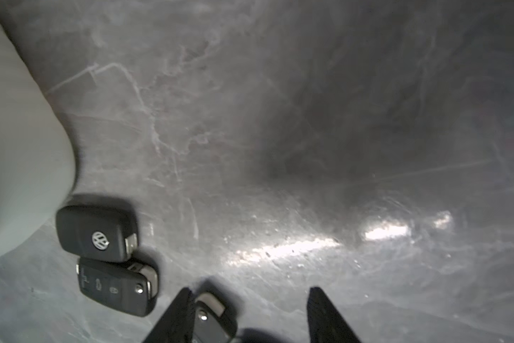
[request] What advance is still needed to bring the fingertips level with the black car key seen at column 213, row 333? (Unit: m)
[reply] Projected onto the approach axis, the distance from the fingertips to the black car key seen at column 213, row 333 comes to 0.027 m.
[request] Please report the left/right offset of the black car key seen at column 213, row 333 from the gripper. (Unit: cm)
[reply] Centering the tool tip on the black car key seen at column 213, row 333 calls for a sideways translation of 1.8 cm to the left.
